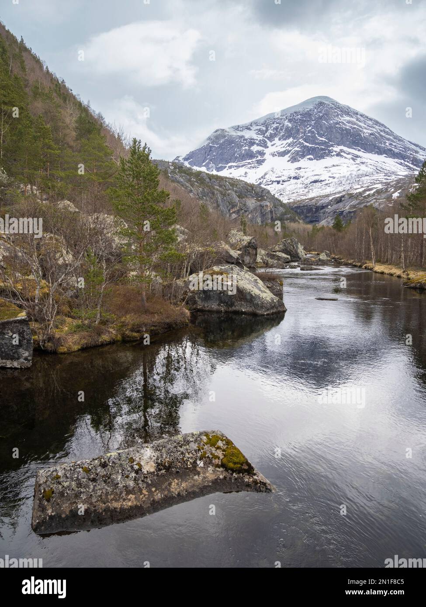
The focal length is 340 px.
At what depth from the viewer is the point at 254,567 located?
7.36 metres

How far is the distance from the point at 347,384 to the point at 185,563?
1310 cm

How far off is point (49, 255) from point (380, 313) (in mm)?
30766

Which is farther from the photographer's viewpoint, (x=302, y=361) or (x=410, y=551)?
(x=302, y=361)

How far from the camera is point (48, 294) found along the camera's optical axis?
941 inches

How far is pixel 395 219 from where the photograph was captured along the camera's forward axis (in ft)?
240

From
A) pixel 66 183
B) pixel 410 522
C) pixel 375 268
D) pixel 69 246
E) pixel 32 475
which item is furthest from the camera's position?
pixel 375 268

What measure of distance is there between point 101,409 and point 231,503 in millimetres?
8015

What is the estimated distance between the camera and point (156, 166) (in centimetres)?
3038

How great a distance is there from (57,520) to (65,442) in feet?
14.8

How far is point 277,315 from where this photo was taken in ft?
117

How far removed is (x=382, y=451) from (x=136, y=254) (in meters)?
23.5

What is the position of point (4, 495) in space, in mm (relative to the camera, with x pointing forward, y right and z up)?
(9508, -5846, -5386)

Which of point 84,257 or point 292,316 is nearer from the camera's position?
point 84,257

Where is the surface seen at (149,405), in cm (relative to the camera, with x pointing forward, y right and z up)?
(1551, -292, -469)

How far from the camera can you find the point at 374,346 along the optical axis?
80.1 ft

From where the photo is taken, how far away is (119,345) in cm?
2469

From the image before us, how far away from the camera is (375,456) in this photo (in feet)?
38.9

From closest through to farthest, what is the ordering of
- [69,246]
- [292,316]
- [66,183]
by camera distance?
[69,246], [292,316], [66,183]

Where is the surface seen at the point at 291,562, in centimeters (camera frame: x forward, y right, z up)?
(748, 173, -572)

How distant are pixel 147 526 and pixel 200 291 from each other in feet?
97.0

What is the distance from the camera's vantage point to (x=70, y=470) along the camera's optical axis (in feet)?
28.9
